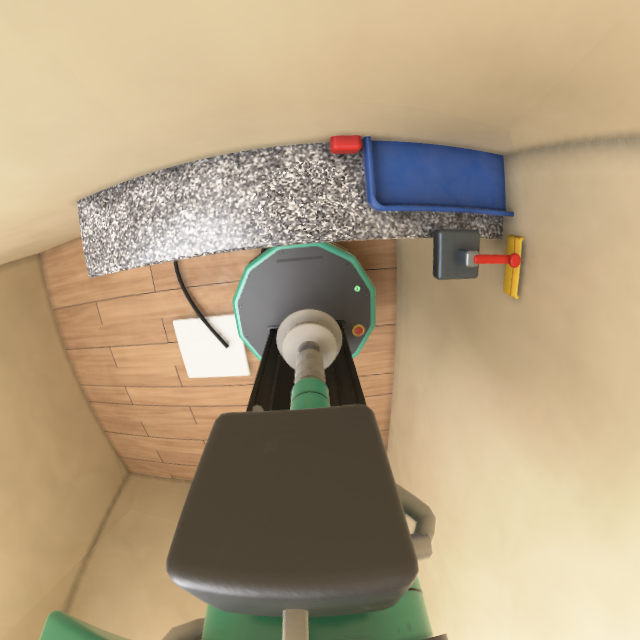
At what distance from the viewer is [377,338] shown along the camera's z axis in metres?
1.36

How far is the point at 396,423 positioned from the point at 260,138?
4.784ft

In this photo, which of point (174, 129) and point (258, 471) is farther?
point (174, 129)

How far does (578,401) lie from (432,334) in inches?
24.35

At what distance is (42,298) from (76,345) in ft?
1.27

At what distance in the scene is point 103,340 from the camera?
1.31 m

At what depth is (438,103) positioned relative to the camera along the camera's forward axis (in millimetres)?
220

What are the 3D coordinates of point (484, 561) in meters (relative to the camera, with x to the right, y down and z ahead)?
(0.439, 0.645, 0.453)

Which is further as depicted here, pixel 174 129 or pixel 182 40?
pixel 174 129

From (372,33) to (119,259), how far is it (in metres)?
0.55

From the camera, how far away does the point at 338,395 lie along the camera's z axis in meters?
0.64

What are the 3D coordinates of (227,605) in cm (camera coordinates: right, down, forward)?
(-1.3, 4.0, 2.3)

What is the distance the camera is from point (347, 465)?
0.122ft

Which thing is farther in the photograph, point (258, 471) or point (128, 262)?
point (128, 262)

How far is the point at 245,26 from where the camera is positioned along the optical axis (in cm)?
9.4

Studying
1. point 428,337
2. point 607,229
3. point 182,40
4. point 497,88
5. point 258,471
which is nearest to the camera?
point 258,471

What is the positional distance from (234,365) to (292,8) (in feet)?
4.60

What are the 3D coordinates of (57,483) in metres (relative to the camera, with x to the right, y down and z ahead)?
(-1.624, 1.012, 0.960)

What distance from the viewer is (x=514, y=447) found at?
0.44 m

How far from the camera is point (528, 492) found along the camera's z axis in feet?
1.22

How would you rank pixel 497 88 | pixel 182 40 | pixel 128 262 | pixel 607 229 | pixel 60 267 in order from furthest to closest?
pixel 60 267 > pixel 128 262 > pixel 607 229 > pixel 497 88 > pixel 182 40

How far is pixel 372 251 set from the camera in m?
1.21

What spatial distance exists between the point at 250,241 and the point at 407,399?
105.5 centimetres
